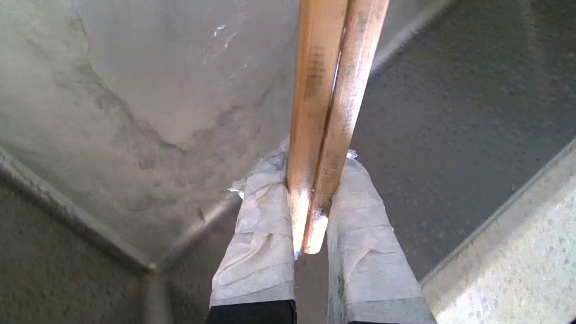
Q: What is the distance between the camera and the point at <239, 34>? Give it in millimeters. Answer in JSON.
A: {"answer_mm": 336}
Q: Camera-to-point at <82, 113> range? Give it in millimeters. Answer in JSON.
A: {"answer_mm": 316}
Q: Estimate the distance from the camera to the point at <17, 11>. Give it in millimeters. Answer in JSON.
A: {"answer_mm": 269}
